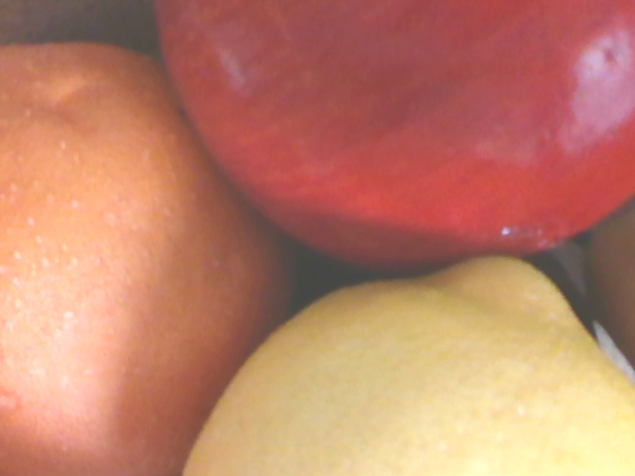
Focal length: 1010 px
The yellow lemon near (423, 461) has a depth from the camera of 4.0 inches.
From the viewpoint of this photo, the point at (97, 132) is 5.2 inches away.
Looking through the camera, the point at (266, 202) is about 5.0 inches away.
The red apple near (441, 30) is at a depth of 4.4 inches.
